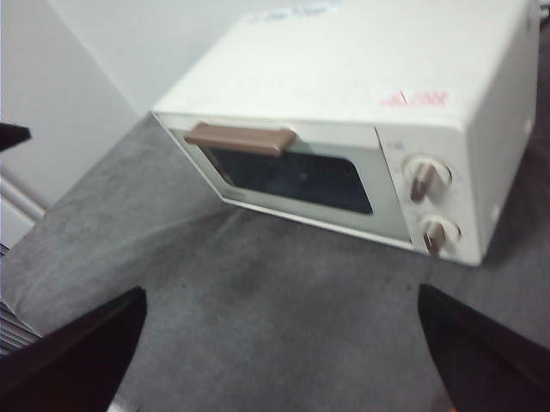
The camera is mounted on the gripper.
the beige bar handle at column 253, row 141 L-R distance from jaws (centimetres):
2.7 left
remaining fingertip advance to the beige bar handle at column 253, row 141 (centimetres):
25.5
